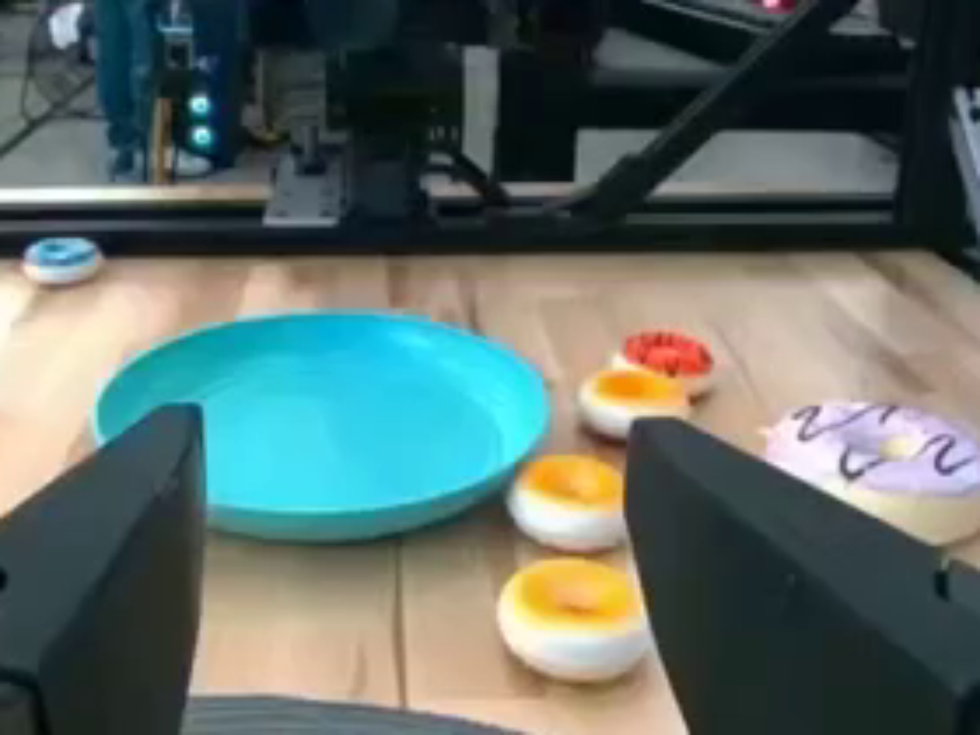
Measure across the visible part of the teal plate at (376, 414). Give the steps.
True span ≈ 18.3 cm
Edges: (96, 427), (544, 427)
Span in the image = 544 − 96 = 448 px
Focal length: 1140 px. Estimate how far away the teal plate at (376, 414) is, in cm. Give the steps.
Depth = focal length × true span ÷ span in the image = 1140 × 18.3 ÷ 448 = 46.6 cm
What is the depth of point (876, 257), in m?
0.69
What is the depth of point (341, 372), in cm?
53.5
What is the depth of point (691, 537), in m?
0.09
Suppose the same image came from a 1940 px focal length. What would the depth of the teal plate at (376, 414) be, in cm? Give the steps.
Depth = focal length × true span ÷ span in the image = 1940 × 18.3 ÷ 448 = 79.2 cm
